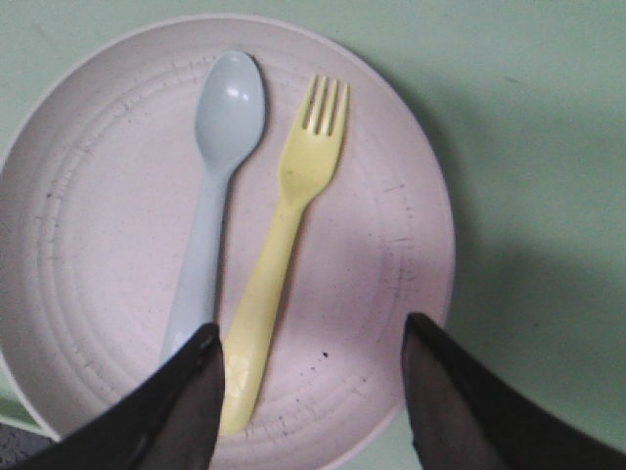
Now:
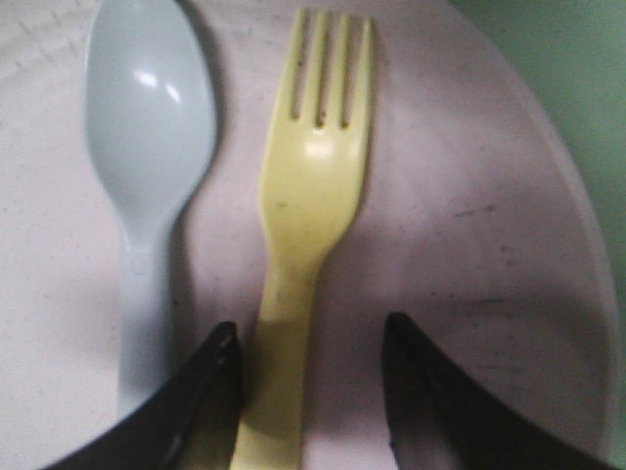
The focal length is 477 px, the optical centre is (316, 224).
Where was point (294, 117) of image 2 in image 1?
[304, 127]
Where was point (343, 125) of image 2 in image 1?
[329, 135]
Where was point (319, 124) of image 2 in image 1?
[316, 133]
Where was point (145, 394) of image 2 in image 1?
[198, 268]
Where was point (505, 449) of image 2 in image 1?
on the gripper
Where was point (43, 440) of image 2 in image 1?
[130, 293]
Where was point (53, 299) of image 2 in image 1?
[155, 210]
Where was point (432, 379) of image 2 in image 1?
on the gripper
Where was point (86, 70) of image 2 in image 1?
[200, 91]
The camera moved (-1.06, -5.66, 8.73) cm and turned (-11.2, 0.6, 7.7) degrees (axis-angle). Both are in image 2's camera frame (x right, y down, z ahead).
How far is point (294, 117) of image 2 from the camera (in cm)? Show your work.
Match in image 1: (304, 127)
Lens distortion: small
Without the rotation = (304, 127) rotated by (11.2, -0.6, -7.7) degrees = (278, 28)
Disparity in y = 28 - 117 = -89 px
Pixels from centre = 28 - 224 = -196 px
Depth = (focal length × move down - pixels from centre × move ahead) / disparity = (477 × (-5.66) - (-196) × 8.73) / (-89) = (-2699.82 - (-1711.08)) / (-89) = -988.74 / (-89) = 11.1 cm
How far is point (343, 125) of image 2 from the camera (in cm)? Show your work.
Match in image 1: (329, 135)
Lens distortion: small
Without the rotation = (329, 135) rotated by (11.2, -0.6, -7.7) degrees = (305, 33)
Disparity in y = 33 - 125 = -92 px
Pixels from centre = 33 - 224 = -191 px
Depth = (focal length × move down - pixels from centre × move ahead) / disparity = (477 × (-5.66) - (-191) × 8.73) / (-92) = (-2699.82 - (-1667.43)) / (-92) = -1032.39 / (-92) = 11.2 cm
